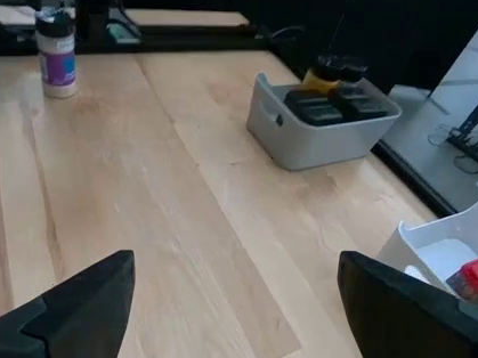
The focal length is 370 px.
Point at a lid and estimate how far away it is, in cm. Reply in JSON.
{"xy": [54, 21], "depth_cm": 46.6}
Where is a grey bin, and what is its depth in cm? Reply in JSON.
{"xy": [302, 146], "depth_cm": 48.9}
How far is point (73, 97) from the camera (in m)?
0.546
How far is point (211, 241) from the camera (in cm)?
41.5
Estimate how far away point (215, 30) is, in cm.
76.8
